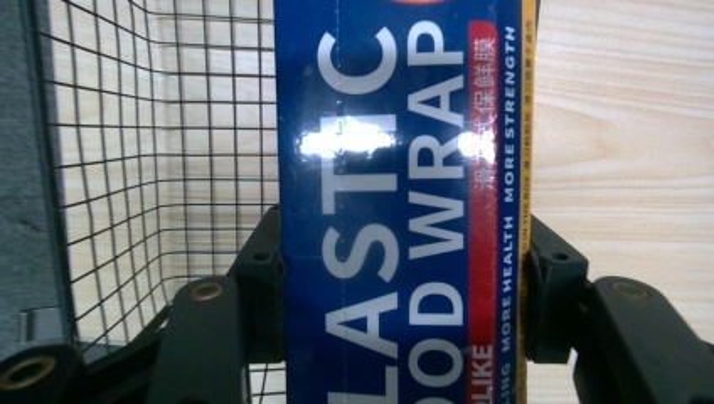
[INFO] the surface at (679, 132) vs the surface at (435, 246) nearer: the surface at (435, 246)
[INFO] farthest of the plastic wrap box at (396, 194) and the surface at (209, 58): the surface at (209, 58)
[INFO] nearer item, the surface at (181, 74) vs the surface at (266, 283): the surface at (266, 283)
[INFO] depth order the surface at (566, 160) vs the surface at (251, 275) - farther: the surface at (566, 160)
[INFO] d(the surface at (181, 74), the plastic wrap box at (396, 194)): 15.2cm
